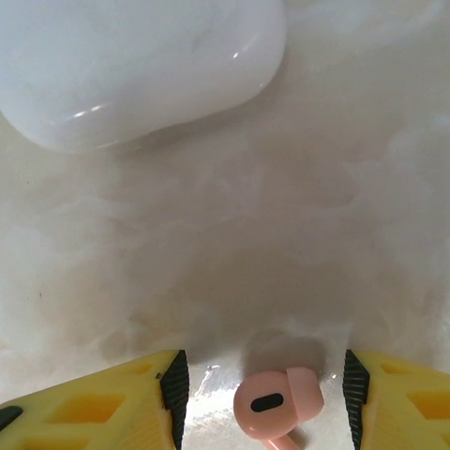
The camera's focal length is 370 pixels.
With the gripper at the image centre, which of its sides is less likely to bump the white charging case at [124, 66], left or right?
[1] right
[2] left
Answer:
1
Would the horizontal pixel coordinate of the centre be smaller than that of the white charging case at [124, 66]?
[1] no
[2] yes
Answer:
1
